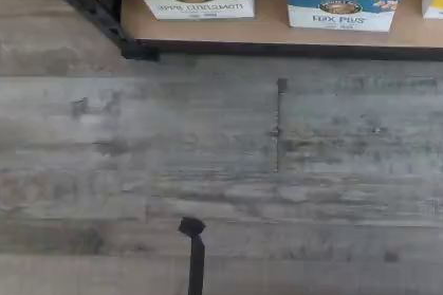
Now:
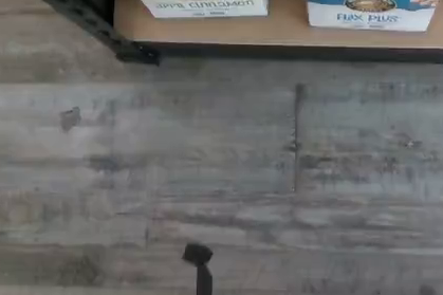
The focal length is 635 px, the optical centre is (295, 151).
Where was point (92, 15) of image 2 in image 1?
[104, 15]
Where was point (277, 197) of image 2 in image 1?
[262, 176]
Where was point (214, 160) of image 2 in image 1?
[206, 144]
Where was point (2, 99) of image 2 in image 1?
[19, 91]
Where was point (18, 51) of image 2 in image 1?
[33, 48]
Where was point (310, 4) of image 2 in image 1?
[290, 7]
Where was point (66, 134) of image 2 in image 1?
[76, 122]
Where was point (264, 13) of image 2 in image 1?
[251, 15]
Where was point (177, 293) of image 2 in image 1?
[173, 260]
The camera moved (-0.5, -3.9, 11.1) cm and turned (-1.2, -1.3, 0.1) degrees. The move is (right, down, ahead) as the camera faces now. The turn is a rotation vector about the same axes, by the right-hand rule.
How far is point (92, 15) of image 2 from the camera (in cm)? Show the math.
Match in image 1: (104, 15)
Lens distortion: small
Without the rotation = (104, 15) rotated by (1.2, 1.3, -0.1) degrees = (119, 2)
Shift in x = 119 - 92 = 27 px
Pixels from centre = 119 - 295 = -176 px
Depth = (focal length * move right - pixels from centre * move ahead) / shift = (635 * (-0.5) - (-176) * 11.1) / 27 = (-317.5 - (-1953.6)) / 27 = 1636.1 / 27 = 60.6 cm
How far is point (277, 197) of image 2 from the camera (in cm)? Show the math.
Match in image 1: (262, 176)
Lens distortion: small
Without the rotation = (262, 176) rotated by (1.2, 1.3, -0.1) degrees = (276, 163)
Shift in y = 163 - 197 = -34 px
Pixels from centre = 163 - 151 = 12 px
Depth = (focal length * move down - pixels from centre * move ahead) / shift = (635 * (-3.9) - 12 * 11.1) / (-34) = (-2476.5 - 133.2) / (-34) = -2609.7 / (-34) = 76.8 cm
